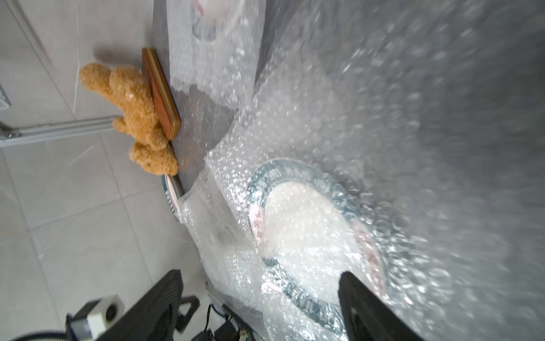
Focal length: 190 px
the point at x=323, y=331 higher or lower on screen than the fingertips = lower
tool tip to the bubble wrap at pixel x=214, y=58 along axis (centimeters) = 18.5
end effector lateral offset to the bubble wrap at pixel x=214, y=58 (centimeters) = left 5.9
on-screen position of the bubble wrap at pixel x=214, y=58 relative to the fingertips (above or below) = above
